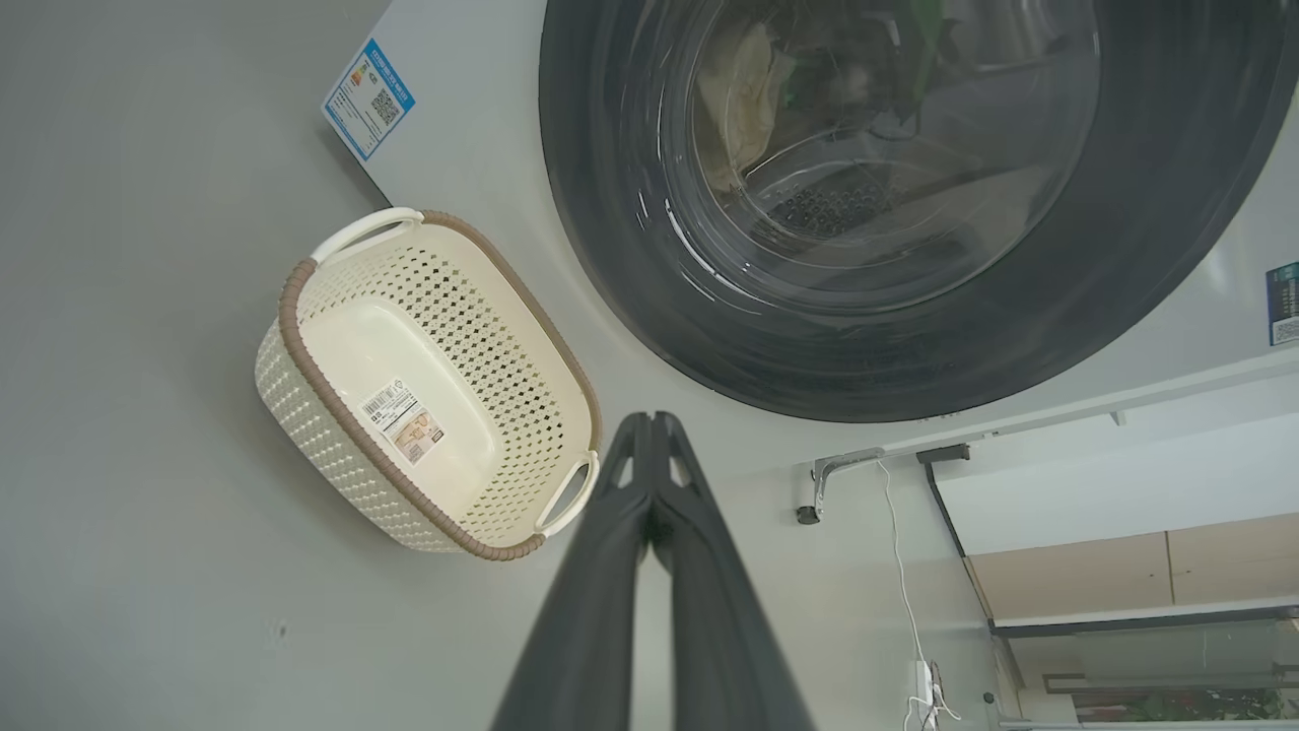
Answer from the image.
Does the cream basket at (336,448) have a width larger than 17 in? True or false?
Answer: False
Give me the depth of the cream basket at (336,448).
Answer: About 35.7 cm
